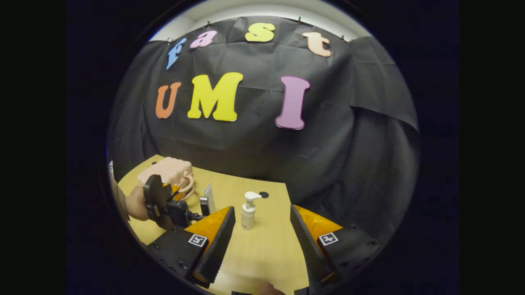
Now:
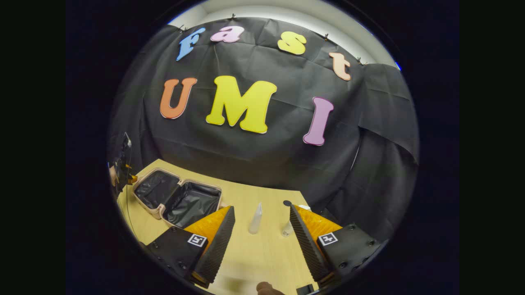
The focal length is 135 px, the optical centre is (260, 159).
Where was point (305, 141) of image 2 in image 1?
[278, 125]
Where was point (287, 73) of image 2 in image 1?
[256, 60]
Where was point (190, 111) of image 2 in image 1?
[177, 110]
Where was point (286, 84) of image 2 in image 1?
[254, 71]
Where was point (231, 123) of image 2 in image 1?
[206, 115]
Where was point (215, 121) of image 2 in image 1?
[194, 115]
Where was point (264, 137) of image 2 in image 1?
[236, 125]
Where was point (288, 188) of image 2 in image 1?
[273, 179]
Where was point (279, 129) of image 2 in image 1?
[250, 115]
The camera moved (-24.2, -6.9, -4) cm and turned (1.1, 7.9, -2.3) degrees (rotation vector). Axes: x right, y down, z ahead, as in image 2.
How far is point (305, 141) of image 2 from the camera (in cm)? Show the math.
Same point in image 1: (278, 125)
Lens distortion: too large to triangulate
Depth ≈ 77.1 cm
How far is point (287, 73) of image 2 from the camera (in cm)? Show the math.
Same point in image 1: (256, 60)
Lens distortion: too large to triangulate
Depth ≈ 62.9 cm
